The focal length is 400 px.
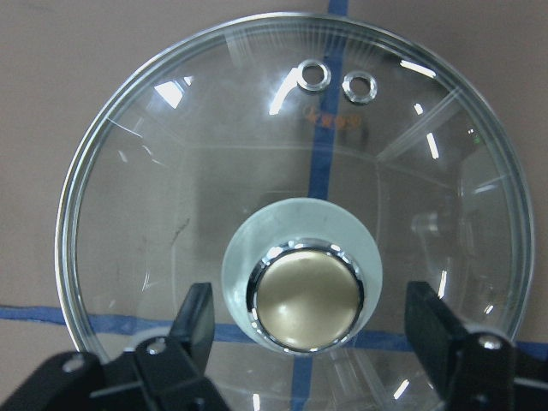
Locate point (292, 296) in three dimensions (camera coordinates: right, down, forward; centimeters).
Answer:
(0.4, 3.3, 14.2)

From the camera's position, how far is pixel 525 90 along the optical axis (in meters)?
0.207

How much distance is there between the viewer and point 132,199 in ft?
0.681

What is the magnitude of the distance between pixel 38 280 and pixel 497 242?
246mm

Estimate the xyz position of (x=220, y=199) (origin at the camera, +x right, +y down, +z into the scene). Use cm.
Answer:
(-3.2, -0.2, 20.9)

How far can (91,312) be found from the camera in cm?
21.4

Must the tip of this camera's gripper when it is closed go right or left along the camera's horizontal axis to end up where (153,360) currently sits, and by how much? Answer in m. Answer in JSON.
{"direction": "left", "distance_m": 0.043}

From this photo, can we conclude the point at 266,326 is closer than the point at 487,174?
Yes

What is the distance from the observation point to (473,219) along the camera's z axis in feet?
0.705

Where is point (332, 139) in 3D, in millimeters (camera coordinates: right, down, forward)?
(27, -33, 207)

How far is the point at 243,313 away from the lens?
158mm

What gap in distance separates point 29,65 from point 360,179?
6.93 inches

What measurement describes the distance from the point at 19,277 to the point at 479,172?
0.250 meters

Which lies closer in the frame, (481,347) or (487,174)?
(481,347)

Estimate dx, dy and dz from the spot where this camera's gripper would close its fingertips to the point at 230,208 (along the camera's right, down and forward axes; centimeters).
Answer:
(-3.8, -3.6, 5.1)

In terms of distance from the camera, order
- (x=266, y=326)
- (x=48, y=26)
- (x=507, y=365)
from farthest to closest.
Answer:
(x=48, y=26) > (x=266, y=326) > (x=507, y=365)

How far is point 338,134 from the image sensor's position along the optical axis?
207 mm

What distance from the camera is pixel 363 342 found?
222 millimetres

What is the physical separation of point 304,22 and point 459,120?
9.4 cm

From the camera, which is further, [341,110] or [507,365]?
[341,110]

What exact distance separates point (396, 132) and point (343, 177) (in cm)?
3.6

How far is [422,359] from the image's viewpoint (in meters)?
0.136

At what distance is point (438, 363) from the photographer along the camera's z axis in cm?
12.0

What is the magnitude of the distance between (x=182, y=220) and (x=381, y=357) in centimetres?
13.3

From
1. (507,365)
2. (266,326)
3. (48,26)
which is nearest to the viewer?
(507,365)

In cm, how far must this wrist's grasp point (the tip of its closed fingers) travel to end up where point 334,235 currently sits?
2.8

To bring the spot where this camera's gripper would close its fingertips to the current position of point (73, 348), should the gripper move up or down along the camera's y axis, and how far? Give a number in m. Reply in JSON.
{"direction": "down", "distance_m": 0.040}
